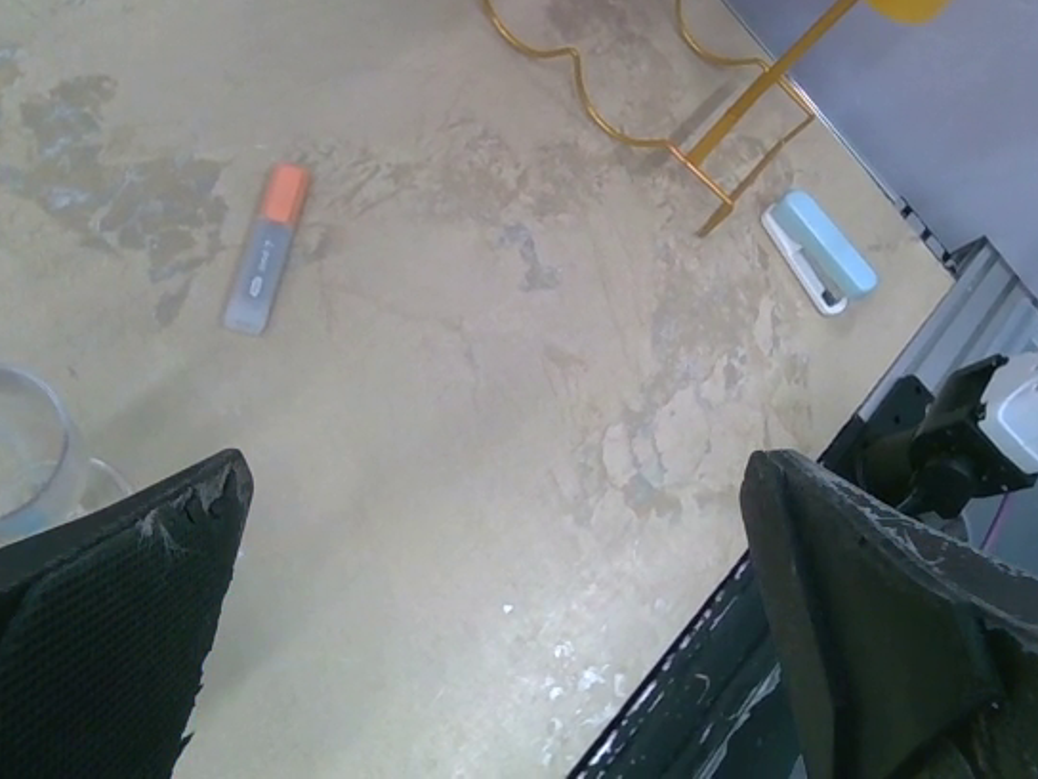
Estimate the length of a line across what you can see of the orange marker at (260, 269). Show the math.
Real size ≈ 11.3 cm
Edge pixels: (241, 330), (294, 166)
Size in the image = sqrt((294 - 241)^2 + (330 - 166)^2) = 172 px
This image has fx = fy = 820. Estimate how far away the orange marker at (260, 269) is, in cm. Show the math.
Distance from the camera = focal length * real size / size in the image = 820 * 11.3 / 172 = 53.9 cm
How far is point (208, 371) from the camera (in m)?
0.488
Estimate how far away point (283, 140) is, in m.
0.554
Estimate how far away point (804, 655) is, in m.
0.127
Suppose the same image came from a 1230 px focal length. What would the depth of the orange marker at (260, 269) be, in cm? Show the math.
Distance from the camera = focal length * real size / size in the image = 1230 * 11.3 / 172 = 80.8 cm
